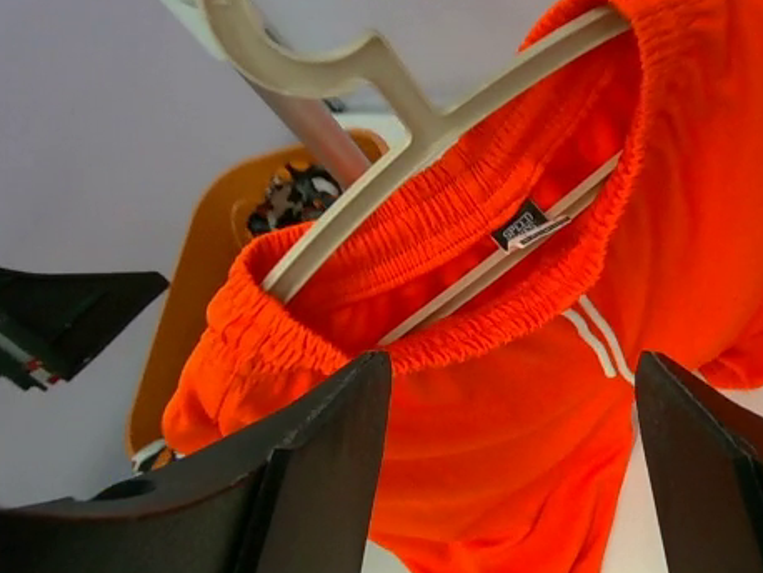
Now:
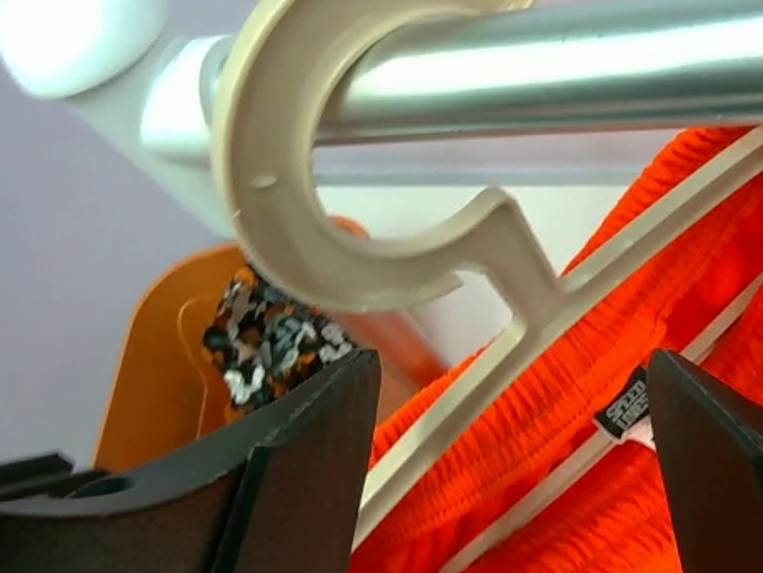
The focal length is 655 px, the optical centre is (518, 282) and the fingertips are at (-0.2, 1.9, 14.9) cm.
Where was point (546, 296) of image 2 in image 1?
[425, 116]
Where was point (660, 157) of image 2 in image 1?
[529, 34]
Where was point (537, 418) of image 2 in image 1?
[446, 228]
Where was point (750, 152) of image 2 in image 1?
[582, 27]
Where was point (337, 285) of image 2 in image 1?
[271, 79]
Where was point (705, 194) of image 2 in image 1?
[550, 57]
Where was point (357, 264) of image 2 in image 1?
[286, 65]
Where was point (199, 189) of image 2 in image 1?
[199, 20]
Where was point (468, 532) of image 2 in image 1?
[399, 312]
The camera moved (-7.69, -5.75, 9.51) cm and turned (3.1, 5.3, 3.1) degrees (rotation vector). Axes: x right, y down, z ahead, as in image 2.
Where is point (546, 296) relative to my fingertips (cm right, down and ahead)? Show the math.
Match in image 1: (425, 116)
Lens distortion: small
With the camera's turn undone = (425, 116) rotated by (-3.1, -5.3, -3.1) degrees = (356, 158)
Disparity in x = 356 - 546 = -190 px
Pixels from centre = 356 - 518 = -162 px
Depth = (focal length · move right - pixels from centre · move ahead) / disparity = (655 · (-7.69) - (-162) · 9.51) / (-190) = (-5036.95 - (-1540.62)) / (-190) = -3496.33 / (-190) = 18.4 cm
Right of the camera = (x - centre x) · depth / focal length = (546 - 518) · 18.4 / 655 = 0.8 cm
Down from the camera = (y - centre y) · depth / focal length = (296 - 282) · 18.4 / 655 = 0.4 cm
Offset = (right, down, depth) - fingertips = (0.8, 0.4, 18.4) - (-0.2, 1.9, 14.9) = (1.0, -1.5, 3.5) cm
Would the fingertips close on that exact spot? no
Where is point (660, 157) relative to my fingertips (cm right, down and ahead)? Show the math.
Match in image 1: (529, 34)
Lens distortion: small
With the camera's turn undone = (529, 34) rotated by (-3.1, -5.3, -3.1) degrees = (456, 74)
Disparity in x = 456 - 660 = -204 px
Pixels from centre = 456 - 518 = -62 px
Depth = (focal length · move right - pixels from centre · move ahead) / disparity = (655 · (-7.69) - (-62) · 9.51) / (-204) = (-5036.95 - (-589.62)) / (-204) = -4447.33 / (-204) = 21.8 cm
Right of the camera = (x - centre x) · depth / focal length = (660 - 518) · 21.8 / 655 = 4.7 cm
Down from the camera = (y - centre y) · depth / focal length = (157 - 282) · 21.8 / 655 = -4.2 cm
Offset = (right, down, depth) - fingertips = (4.7, -4.2, 21.8) - (-0.2, 1.9, 14.9) = (4.9, -6.1, 6.9) cm
Would the fingertips close on that exact spot? no
